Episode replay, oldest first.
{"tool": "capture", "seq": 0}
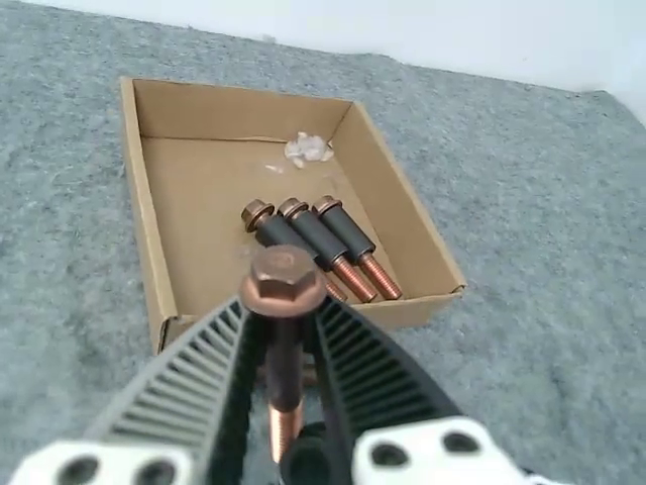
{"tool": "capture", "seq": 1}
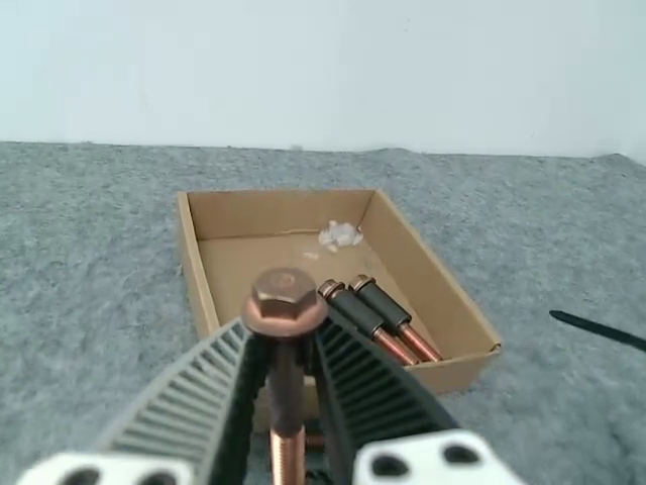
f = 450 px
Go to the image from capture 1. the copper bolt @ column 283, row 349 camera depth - 11.3 cm.
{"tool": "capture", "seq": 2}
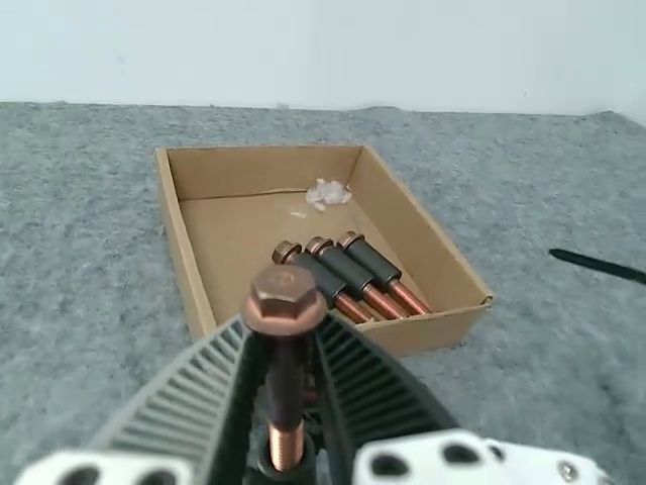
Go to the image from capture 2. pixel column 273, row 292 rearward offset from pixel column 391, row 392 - 2.1 cm.
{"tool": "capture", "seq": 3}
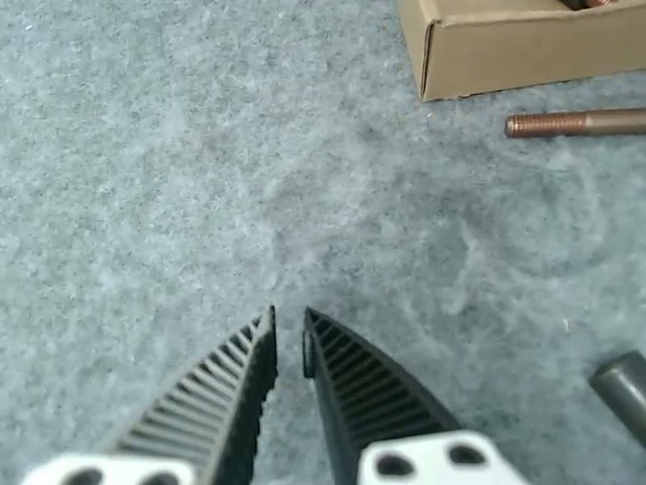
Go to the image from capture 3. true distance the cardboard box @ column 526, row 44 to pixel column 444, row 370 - 12.1 cm.
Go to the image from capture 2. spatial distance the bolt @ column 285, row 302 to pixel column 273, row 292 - 0.4 cm.
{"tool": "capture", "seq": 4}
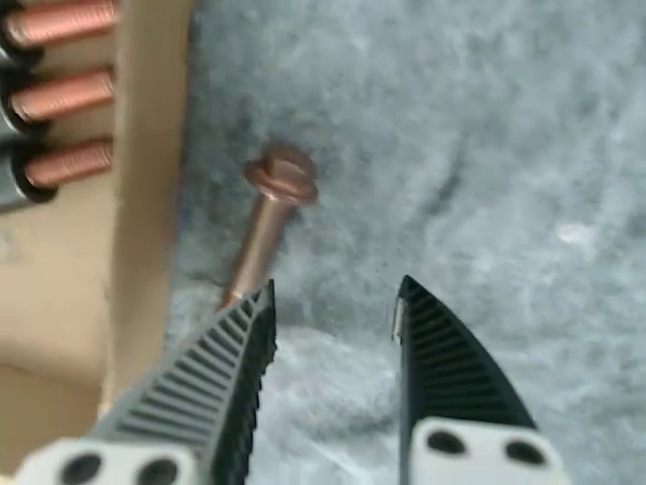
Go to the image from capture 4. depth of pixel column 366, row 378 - 14.6 cm.
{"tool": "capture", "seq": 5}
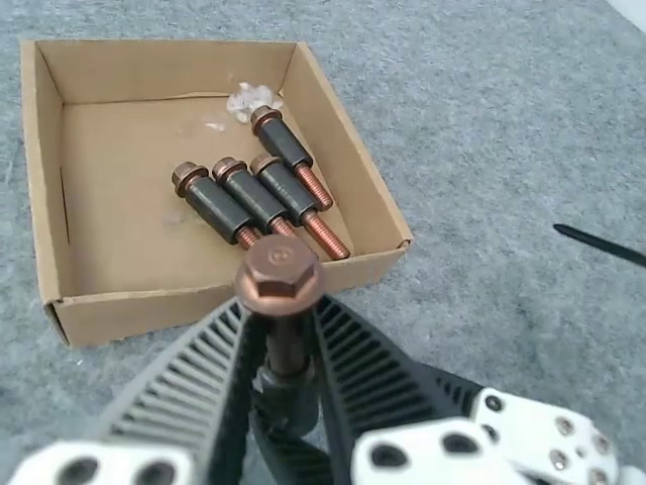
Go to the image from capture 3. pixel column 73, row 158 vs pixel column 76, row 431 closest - Pixel column 76, row 431.
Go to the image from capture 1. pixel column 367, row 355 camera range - 10.0 cm.
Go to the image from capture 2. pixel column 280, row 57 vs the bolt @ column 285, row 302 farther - Pixel column 280, row 57.
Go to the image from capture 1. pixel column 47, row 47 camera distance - 32.6 cm.
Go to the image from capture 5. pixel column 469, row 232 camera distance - 31.1 cm.
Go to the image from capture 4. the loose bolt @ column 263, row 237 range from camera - 13.2 cm.
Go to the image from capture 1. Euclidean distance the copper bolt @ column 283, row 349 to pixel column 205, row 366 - 2.3 cm.
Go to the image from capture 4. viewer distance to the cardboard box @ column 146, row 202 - 12.9 cm.
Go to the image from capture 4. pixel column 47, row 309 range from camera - 16.7 cm.
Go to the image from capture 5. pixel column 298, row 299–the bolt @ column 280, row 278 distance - 0.8 cm.
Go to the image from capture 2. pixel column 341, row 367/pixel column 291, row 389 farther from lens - Pixel column 291, row 389.
